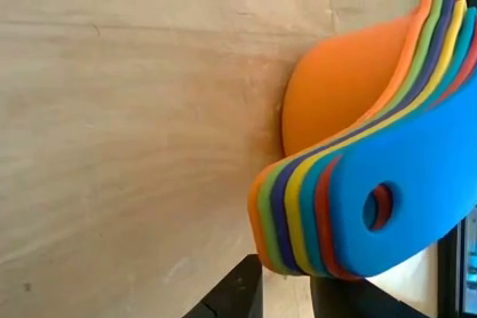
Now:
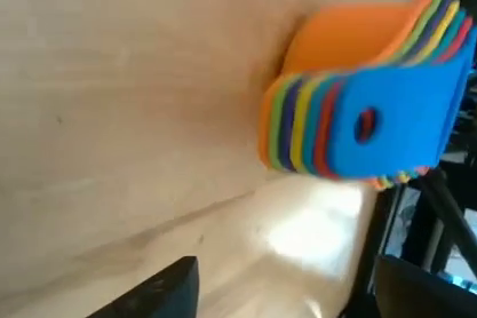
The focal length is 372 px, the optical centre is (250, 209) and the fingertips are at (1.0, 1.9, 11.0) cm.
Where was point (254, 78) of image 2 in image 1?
[252, 149]
